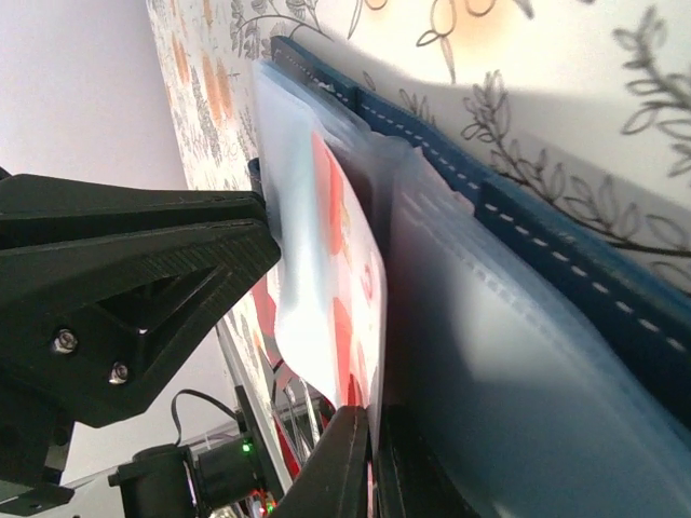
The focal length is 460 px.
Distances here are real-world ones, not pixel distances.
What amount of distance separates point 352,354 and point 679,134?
2.96 inches

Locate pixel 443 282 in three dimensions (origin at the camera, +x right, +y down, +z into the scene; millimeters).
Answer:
(16, 4, 74)

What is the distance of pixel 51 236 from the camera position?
0.14 m

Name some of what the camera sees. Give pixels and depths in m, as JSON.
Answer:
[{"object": "card", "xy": [348, 259], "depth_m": 0.093}]

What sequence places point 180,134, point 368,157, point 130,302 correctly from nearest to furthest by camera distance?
point 368,157 → point 130,302 → point 180,134

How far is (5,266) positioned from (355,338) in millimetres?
92

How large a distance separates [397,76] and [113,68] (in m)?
0.61

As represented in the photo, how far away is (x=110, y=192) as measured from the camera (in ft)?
0.46

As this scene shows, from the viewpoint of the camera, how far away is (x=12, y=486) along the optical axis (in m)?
0.13

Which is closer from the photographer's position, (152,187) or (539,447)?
(539,447)

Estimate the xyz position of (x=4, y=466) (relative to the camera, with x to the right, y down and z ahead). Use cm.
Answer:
(-9.0, 5.5, 12.6)

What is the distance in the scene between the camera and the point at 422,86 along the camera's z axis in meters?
0.08

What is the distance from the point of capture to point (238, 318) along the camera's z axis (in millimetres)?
460

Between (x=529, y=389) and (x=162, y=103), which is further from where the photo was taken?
(x=162, y=103)

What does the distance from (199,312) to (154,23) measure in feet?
1.52

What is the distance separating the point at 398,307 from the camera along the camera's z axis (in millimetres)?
90

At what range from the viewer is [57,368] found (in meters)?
0.13

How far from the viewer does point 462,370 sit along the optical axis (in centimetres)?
7.5
